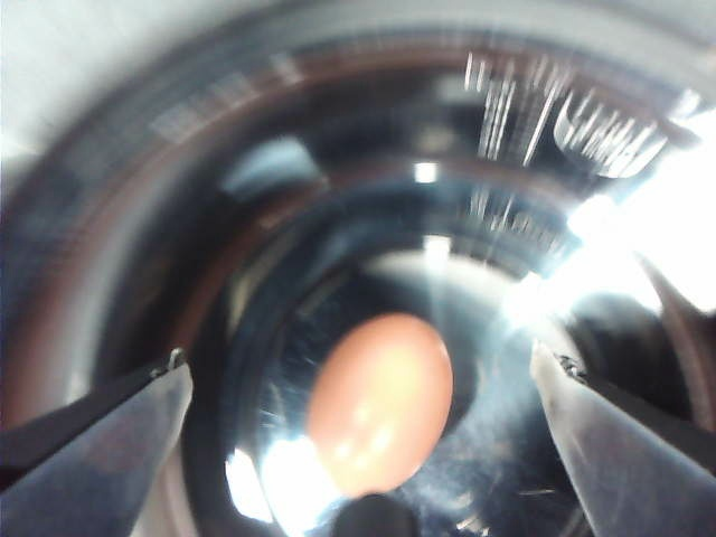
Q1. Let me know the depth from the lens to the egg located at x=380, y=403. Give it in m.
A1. 0.150 m

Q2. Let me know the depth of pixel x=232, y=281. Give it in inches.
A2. 7.8 in

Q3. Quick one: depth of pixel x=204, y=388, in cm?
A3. 18.4 cm

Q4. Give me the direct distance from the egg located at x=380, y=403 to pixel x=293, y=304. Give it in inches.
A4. 3.0 in

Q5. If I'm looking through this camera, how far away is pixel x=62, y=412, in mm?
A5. 78 mm

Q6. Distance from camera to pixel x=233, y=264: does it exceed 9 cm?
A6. yes

